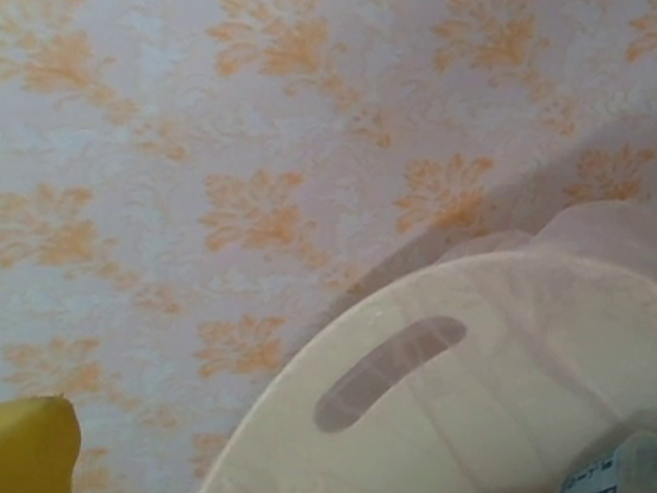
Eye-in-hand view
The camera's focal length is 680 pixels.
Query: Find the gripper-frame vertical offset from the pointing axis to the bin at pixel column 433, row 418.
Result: 197 mm down
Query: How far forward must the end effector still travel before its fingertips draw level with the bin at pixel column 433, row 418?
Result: 197 mm
